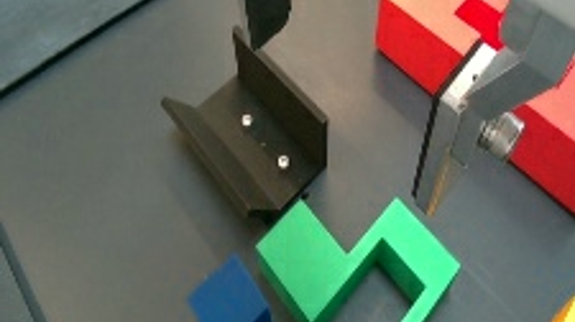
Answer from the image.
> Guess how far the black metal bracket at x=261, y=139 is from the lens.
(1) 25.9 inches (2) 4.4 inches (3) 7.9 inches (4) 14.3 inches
4
